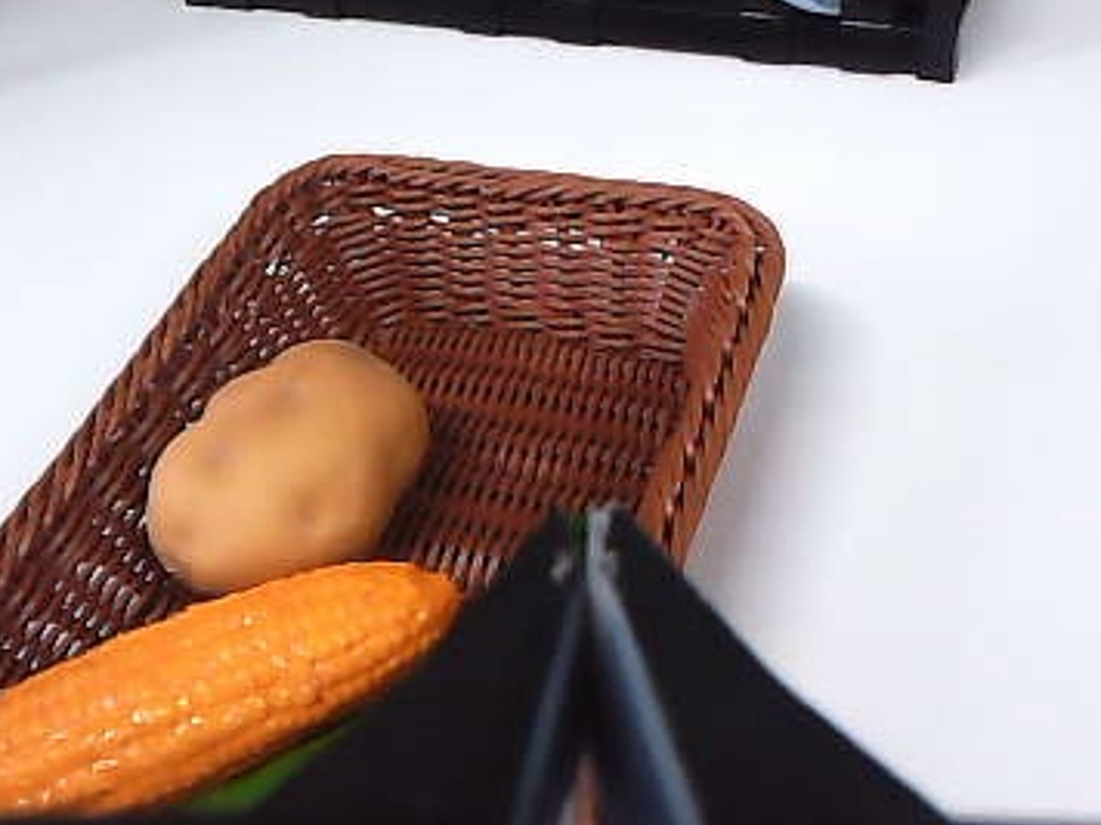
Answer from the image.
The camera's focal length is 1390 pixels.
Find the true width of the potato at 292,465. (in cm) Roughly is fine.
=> 8 centimetres
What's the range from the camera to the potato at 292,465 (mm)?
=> 391 millimetres
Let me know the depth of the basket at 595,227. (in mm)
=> 469 millimetres
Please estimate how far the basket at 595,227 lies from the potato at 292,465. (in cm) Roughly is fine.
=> 14 centimetres
